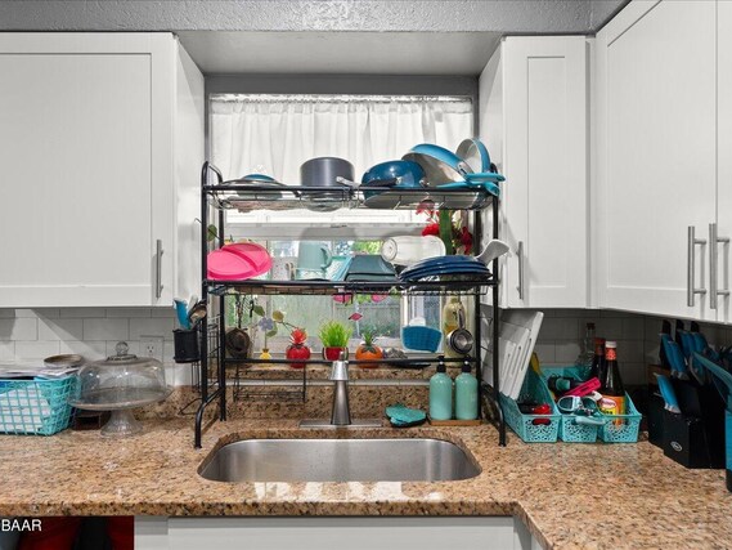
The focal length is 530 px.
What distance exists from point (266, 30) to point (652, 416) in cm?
169

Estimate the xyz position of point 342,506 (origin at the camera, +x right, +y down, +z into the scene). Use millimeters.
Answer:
(-55, 546, 1257)

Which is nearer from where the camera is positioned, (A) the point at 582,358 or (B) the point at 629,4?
(B) the point at 629,4

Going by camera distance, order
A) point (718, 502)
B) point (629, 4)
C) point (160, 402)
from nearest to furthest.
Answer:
point (718, 502), point (629, 4), point (160, 402)

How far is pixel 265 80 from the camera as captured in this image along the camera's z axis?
6.77 ft

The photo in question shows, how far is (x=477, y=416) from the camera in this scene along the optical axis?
186 cm

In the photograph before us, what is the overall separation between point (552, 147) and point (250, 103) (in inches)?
45.0

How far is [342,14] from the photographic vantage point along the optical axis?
171cm

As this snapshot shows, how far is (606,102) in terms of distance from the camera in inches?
64.9

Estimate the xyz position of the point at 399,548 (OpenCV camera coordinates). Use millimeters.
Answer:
(80, 656, 1287)

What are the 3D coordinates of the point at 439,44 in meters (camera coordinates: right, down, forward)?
(0.25, -0.78, 1.81)

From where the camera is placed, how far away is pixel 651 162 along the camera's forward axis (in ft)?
4.64

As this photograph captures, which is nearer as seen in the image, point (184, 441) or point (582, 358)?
point (184, 441)

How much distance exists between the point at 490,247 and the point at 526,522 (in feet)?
2.47

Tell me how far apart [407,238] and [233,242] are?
0.68 meters

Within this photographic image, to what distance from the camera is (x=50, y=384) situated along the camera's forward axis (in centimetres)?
168

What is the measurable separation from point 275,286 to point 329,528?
749 millimetres

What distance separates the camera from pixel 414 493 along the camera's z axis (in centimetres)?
130

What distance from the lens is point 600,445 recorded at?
64.8 inches

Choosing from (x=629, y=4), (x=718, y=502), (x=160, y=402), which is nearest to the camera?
(x=718, y=502)

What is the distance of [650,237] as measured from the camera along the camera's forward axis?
1.42m

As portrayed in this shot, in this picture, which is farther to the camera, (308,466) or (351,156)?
(351,156)

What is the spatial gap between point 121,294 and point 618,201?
1.53 meters
